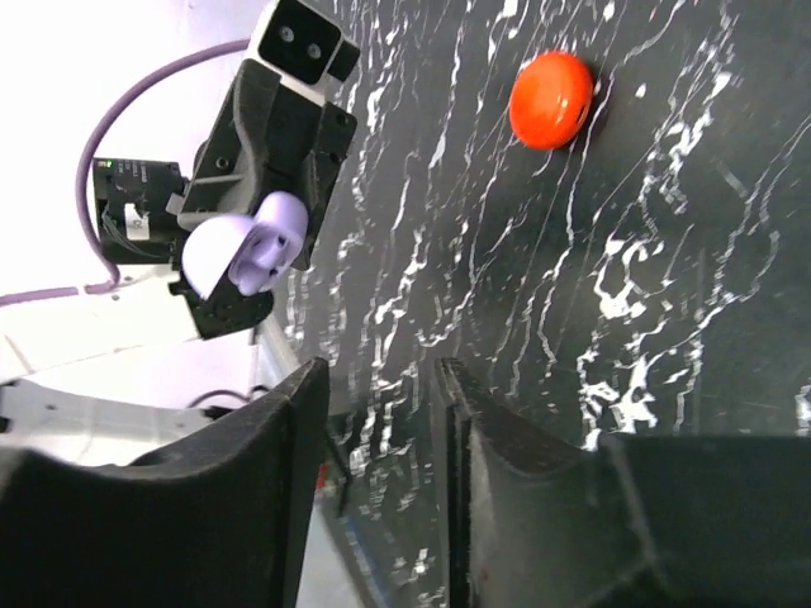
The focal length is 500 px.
### For alignment with the red round disc near (553,99), what lateral step should the arm take?
right: 8.6 cm

### How much lateral travel brings the tool tip in line with the case near (241,247)?
left: 5.4 cm

### What's the forward offset of the red round disc near (553,99) from the fingertips along the tool axis?
roughly 16.2 cm

